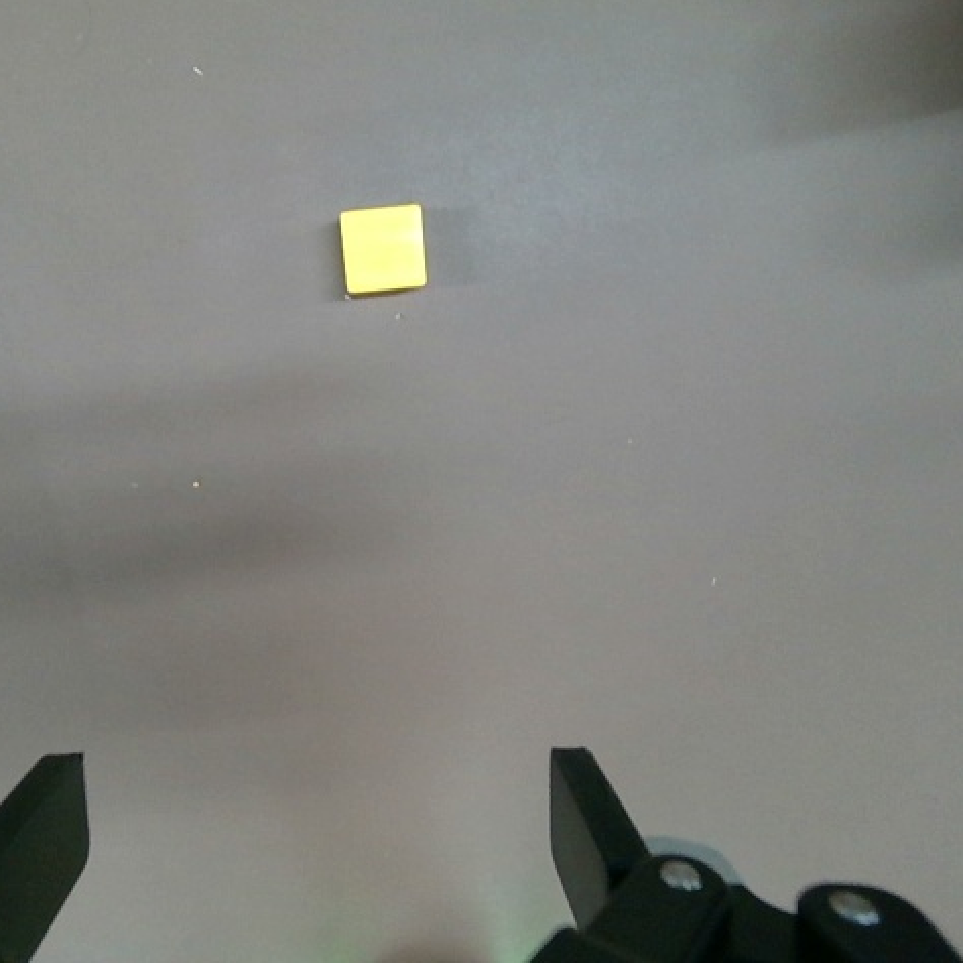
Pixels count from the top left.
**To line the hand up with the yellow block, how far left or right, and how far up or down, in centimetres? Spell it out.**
Right: two centimetres, then up: sixteen centimetres.

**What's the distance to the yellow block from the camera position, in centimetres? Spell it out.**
Forty-nine centimetres.

